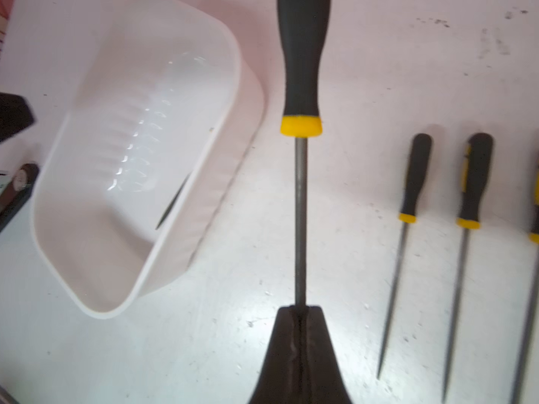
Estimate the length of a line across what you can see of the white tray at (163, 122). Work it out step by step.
Actual size: about 24.7 cm
Opposite edges: (72, 298), (214, 19)
Size in the image = sqrt((214 - 72)^2 + (298 - 19)^2) = 313 px
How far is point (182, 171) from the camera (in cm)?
27.2
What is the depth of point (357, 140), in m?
0.22
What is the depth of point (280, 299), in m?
0.22
